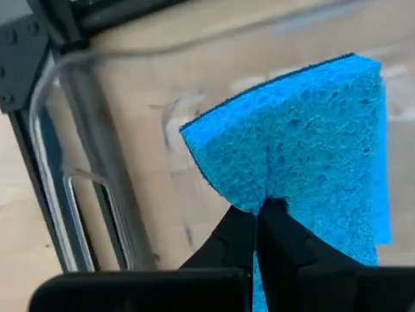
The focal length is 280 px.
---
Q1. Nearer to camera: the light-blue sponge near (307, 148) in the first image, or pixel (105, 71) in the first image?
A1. The light-blue sponge near (307, 148) in the first image

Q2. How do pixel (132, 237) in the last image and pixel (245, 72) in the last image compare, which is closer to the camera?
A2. Pixel (245, 72) in the last image

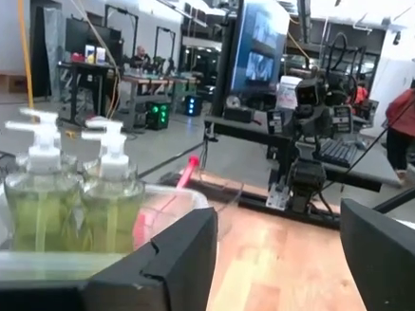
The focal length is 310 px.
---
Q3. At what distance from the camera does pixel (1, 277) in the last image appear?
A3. 0.284 metres

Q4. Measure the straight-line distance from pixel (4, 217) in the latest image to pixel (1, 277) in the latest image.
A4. 0.114 metres

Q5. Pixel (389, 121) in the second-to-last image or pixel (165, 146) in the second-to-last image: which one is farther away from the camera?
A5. Pixel (165, 146) in the second-to-last image

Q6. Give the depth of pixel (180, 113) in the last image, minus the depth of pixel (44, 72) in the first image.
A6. 5.677 metres

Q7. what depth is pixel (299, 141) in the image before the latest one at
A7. 0.097 metres

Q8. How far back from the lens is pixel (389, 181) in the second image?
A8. 1.023 metres

